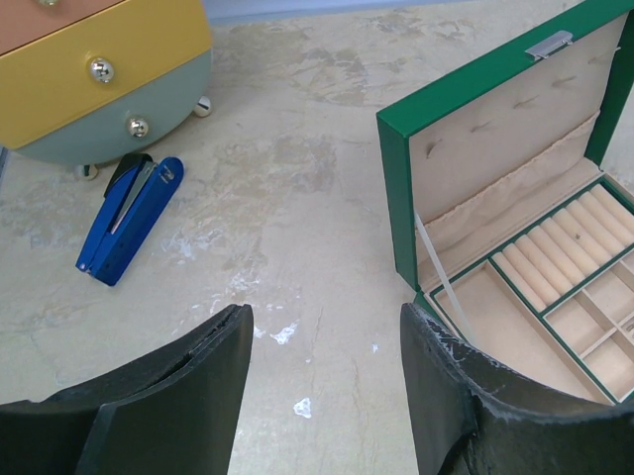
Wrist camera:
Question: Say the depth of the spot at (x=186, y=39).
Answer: Approx. 433mm.

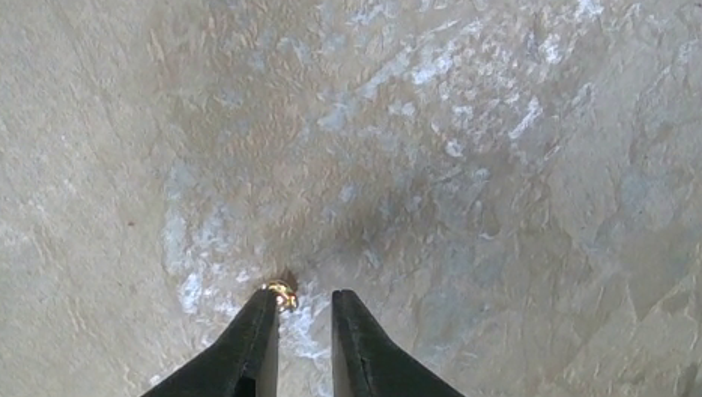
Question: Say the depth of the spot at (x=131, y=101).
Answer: Approx. 144mm.

